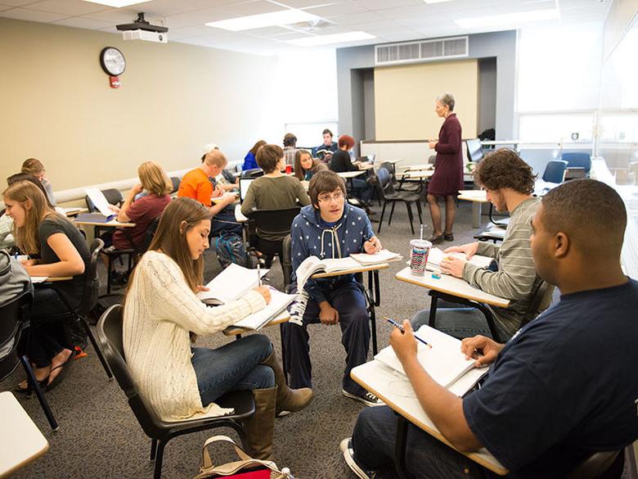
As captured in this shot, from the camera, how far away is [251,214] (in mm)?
3932

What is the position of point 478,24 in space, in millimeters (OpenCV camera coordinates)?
(2371, -3177, 6996)

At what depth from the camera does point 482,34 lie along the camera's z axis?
7.83 meters

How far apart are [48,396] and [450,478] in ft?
8.06

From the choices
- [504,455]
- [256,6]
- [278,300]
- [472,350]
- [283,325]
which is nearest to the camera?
[504,455]

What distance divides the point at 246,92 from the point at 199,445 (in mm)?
7698

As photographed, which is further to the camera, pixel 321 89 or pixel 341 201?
pixel 321 89

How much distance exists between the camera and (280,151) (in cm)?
409

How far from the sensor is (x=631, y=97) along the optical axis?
2.82m

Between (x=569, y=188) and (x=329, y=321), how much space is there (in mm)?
1526

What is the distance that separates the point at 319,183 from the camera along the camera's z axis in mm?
2572

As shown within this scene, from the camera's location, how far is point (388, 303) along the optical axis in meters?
3.92

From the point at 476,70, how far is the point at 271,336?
6.66 m

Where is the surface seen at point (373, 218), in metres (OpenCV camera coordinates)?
(0.81, -0.32, 7.05)

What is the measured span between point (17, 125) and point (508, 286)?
5.48 metres

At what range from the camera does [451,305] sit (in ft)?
9.78

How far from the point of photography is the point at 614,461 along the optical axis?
1.08 m

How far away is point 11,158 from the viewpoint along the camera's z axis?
5.22 metres

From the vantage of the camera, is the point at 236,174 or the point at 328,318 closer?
the point at 328,318

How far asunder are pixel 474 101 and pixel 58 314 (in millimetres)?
7497

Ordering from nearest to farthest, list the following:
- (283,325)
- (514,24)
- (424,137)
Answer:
(283,325)
(514,24)
(424,137)

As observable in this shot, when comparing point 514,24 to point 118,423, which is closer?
point 118,423

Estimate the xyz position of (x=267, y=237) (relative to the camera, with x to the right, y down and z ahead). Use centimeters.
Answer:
(-43, -1, 395)
